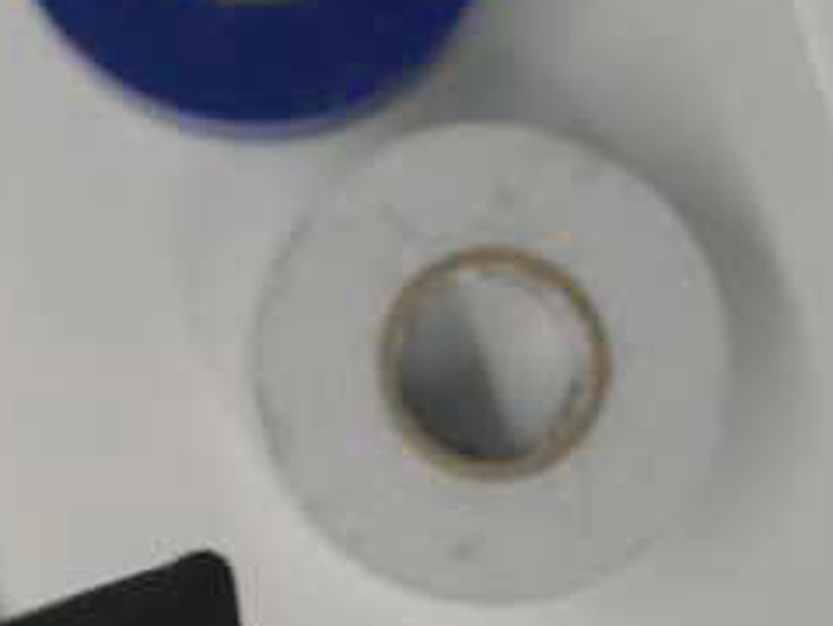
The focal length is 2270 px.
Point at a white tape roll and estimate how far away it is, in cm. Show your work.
Position in the image: (491, 337)
Edges: (491, 127), (491, 599)
Size in the image = 599 − 127 = 472 px
Actual size ≈ 7.5 cm
Distance from the camera = focal length × actual size / size in the image = 2270 × 7.5 / 472 = 36.1 cm
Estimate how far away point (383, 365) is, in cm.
35.9
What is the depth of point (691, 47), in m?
0.388
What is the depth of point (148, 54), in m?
0.352
